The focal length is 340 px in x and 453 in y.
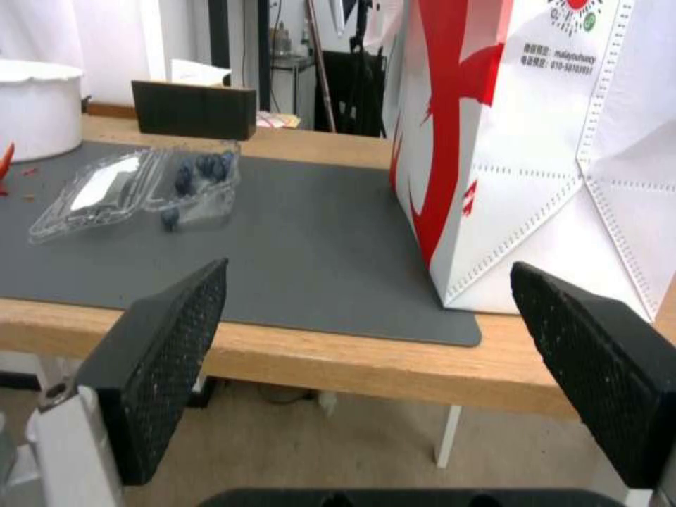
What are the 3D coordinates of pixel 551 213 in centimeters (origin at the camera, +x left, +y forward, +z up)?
(-16.5, 26.3, 2.6)

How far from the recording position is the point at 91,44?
2.537 feet

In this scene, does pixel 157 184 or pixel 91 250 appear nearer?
pixel 91 250

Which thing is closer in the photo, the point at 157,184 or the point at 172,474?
the point at 157,184

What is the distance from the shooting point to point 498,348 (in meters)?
0.257

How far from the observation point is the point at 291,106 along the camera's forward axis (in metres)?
1.843

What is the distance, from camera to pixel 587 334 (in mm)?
83

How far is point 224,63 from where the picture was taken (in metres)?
0.949

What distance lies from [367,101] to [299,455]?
1686mm

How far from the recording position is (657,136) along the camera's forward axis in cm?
24.8

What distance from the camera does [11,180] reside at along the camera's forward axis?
448 mm

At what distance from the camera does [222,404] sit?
3.933ft

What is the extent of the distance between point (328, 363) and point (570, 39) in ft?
0.765

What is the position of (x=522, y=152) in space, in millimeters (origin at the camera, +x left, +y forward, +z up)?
(-134, 247, 57)

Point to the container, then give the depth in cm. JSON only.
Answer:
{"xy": [151, 185], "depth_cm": 41.3}

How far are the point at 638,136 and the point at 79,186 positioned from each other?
1.762 ft

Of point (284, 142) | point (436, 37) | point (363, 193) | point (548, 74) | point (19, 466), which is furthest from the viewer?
point (284, 142)

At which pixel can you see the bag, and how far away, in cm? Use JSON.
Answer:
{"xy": [535, 141], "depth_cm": 24.5}

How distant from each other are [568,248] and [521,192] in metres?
0.060
